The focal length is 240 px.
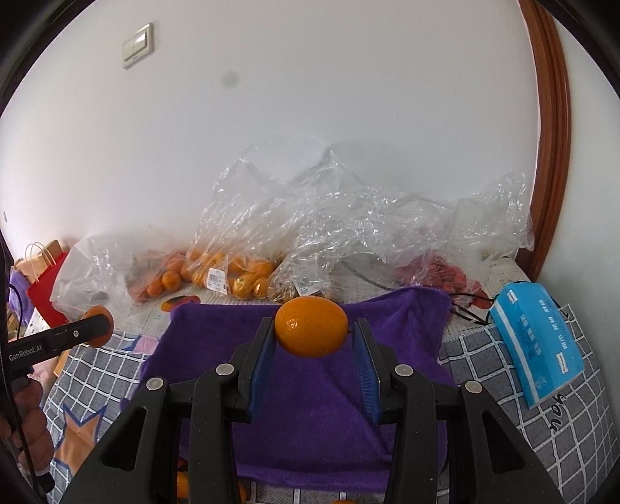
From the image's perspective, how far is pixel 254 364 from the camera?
78 mm

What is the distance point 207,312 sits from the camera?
1.024ft

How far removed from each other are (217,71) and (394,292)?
45.0 cm

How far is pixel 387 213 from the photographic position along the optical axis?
0.186 meters

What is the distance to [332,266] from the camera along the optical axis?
0.320 metres

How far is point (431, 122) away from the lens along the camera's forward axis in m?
0.304

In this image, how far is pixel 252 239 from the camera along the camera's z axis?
372 mm

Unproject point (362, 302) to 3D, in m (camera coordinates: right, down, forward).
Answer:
(0.061, 0.048, 0.296)

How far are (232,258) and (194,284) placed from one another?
109 mm

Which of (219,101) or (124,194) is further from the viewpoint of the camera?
(124,194)

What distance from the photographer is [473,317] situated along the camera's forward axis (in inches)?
10.76

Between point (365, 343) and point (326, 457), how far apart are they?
17.1 cm

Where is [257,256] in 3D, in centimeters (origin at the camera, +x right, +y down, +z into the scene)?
(-9.4, -1.2, 38.4)

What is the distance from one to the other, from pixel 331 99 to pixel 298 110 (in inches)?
2.14

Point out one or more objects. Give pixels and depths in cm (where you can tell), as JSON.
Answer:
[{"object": "smooth orange", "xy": [311, 330], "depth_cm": 10.3}, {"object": "blue tissue pack", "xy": [539, 345]}]

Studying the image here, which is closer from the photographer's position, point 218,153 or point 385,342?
point 385,342

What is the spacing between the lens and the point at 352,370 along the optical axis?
24.9 cm

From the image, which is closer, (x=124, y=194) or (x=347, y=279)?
(x=347, y=279)
